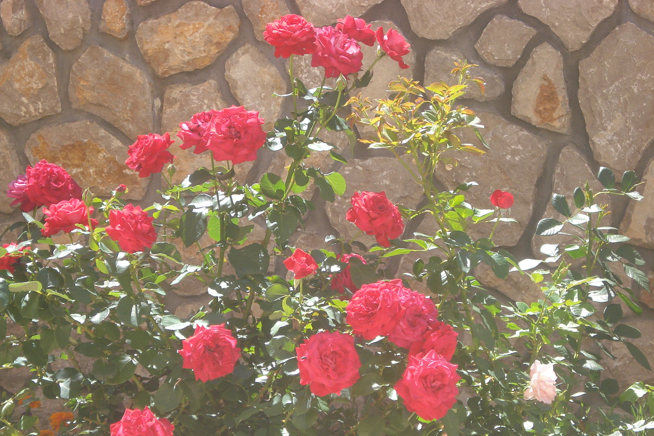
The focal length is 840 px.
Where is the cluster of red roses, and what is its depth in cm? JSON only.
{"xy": [333, 43], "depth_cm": 107.8}
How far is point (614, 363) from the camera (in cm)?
157.6
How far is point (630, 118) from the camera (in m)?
1.50
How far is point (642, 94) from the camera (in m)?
1.49
